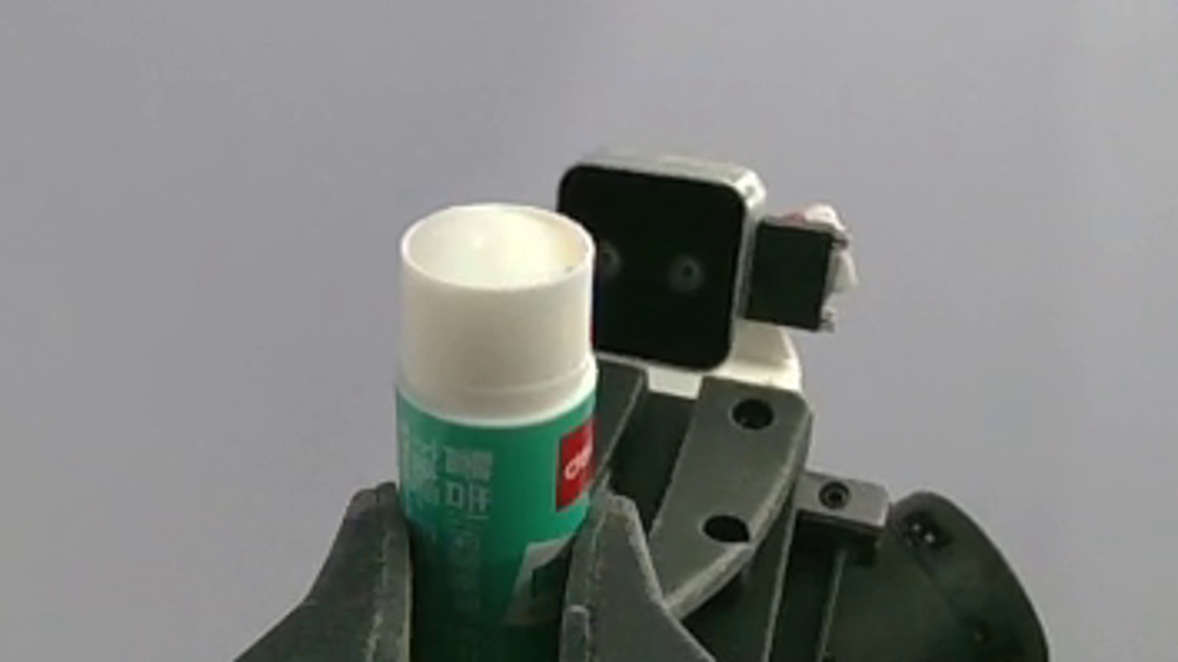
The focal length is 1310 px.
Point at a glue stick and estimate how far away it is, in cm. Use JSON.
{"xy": [494, 404], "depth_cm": 11.9}
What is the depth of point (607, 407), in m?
0.25
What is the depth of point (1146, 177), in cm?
74.7
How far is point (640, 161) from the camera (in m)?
0.28
